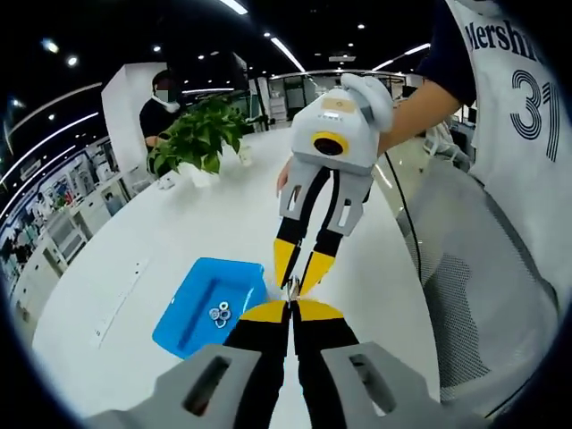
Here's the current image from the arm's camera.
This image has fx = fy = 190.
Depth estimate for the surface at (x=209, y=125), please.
approximately 52 centimeters

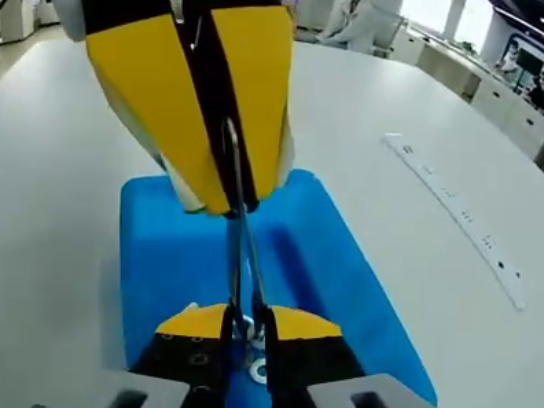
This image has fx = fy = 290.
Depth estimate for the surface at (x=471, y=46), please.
approximately 372 centimeters

